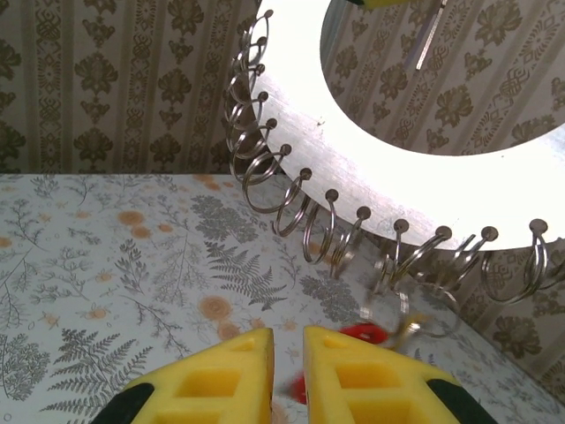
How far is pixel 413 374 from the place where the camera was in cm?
6.5

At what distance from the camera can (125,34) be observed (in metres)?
0.596

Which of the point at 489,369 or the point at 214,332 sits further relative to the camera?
the point at 489,369

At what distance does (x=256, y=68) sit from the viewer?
0.123 m

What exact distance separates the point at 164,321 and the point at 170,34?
0.522m

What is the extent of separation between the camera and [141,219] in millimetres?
543

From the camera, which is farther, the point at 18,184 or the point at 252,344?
the point at 18,184

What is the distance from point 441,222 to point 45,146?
72.1cm

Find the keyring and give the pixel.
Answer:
(535,265)

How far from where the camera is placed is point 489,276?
56.8 cm

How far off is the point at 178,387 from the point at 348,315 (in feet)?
1.516

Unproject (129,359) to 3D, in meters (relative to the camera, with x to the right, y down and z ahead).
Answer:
(-0.156, 0.148, 0.342)

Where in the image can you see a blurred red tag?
(362, 334)

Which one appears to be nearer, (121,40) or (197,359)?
(197,359)

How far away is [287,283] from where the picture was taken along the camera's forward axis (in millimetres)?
518

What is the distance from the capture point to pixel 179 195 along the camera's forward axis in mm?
639

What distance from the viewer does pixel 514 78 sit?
1.725ft

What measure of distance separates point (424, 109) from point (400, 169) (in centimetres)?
61.6

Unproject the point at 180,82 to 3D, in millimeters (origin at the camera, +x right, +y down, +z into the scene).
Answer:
(-212, -261, 695)
